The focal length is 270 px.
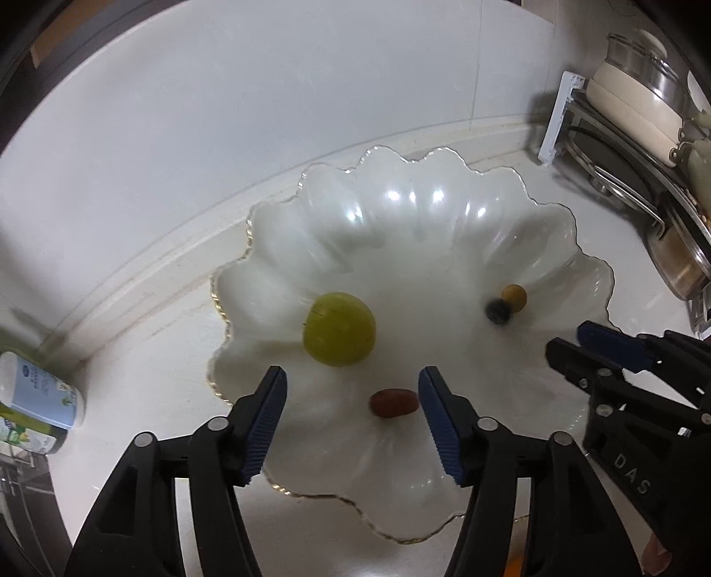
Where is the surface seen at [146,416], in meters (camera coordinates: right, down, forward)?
(-0.192, 0.109, 0.185)

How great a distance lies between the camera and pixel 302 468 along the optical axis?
0.380 feet

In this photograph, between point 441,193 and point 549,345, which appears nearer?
point 549,345

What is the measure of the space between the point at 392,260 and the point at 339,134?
131mm

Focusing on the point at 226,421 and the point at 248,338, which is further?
the point at 248,338

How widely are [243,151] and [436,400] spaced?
226 mm

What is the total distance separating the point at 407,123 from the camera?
24.2 centimetres

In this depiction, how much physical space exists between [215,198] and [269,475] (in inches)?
8.71

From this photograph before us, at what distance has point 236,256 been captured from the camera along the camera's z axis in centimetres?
25.3

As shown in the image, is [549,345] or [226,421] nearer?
[226,421]

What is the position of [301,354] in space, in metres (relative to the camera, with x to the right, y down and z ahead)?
(-0.036, 0.037, 0.186)

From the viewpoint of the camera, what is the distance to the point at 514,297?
0.187 metres

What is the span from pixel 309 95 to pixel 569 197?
0.360 m

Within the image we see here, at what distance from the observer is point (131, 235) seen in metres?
0.184

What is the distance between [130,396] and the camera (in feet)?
0.640

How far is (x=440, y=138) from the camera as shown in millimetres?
268

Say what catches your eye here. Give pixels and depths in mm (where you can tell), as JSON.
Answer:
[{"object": "white scalloped bowl", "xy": [444, 213], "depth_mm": 230}, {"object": "small red oblong fruit", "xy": [394, 403], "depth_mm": 162}, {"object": "small orange-brown fruit", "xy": [514, 298], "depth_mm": 187}, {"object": "white dish rack", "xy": [559, 120]}, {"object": "steel pot", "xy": [675, 258]}, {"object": "green fruit", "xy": [338, 329], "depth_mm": 160}]

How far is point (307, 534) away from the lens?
138 mm
